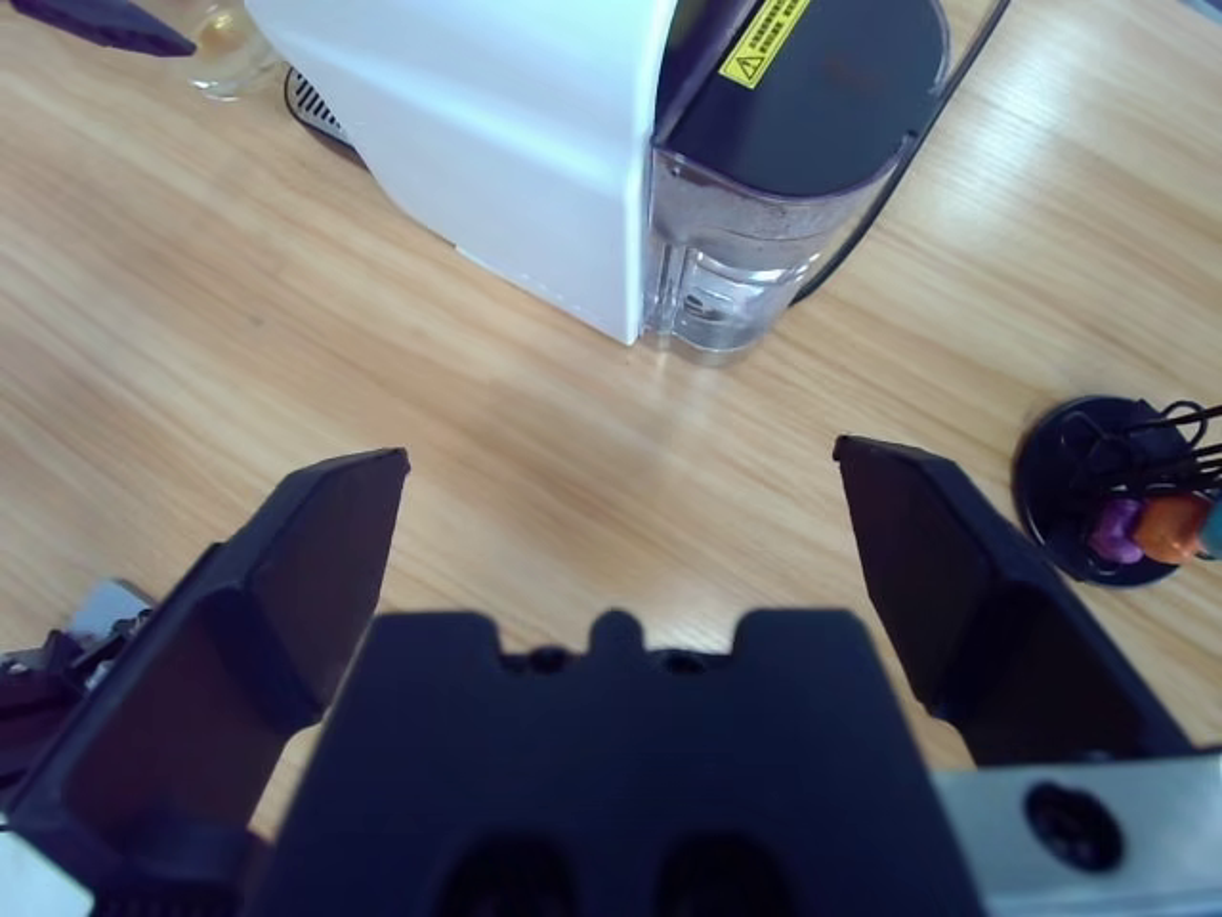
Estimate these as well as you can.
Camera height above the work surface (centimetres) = 33
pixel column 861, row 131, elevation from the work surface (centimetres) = 17
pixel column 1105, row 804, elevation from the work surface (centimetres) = 28
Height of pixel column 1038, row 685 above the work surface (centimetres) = 25
